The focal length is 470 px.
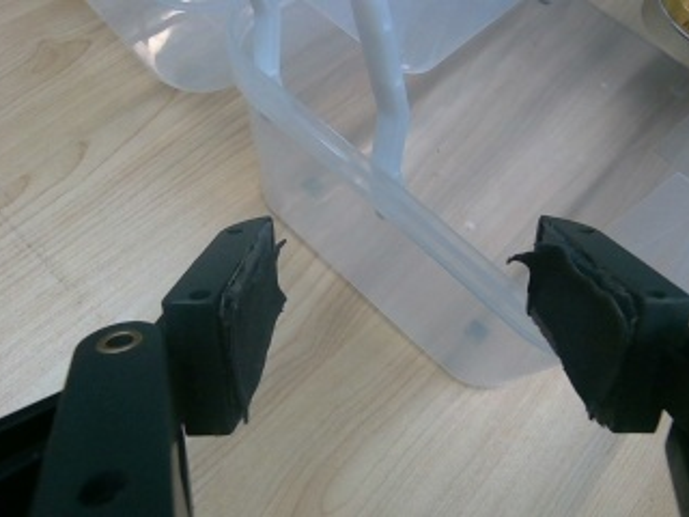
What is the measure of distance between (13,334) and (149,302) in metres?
0.06

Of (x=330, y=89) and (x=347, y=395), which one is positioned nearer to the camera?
(x=347, y=395)

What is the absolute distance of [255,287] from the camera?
9.0 cm

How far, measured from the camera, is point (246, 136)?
27.6 centimetres

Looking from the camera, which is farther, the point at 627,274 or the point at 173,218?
the point at 173,218

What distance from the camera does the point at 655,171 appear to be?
29.2cm

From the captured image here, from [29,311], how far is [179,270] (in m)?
0.07

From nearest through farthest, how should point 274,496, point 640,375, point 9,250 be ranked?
point 640,375, point 274,496, point 9,250

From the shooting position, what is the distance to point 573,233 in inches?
3.80

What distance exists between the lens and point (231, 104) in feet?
0.94

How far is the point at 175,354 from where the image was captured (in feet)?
0.26

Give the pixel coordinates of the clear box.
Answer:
(476, 324)

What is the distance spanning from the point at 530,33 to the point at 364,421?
11.65 inches

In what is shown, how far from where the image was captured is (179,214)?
0.832 feet

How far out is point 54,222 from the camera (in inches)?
9.71

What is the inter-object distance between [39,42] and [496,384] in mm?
328

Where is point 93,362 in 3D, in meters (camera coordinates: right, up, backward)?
(-0.036, -0.015, -0.069)

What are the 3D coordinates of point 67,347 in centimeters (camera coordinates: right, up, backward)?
(-12.7, -4.1, -22.2)

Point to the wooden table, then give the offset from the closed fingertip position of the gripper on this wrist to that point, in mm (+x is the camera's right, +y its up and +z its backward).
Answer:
(46, 162), offset (-171, 47, -153)
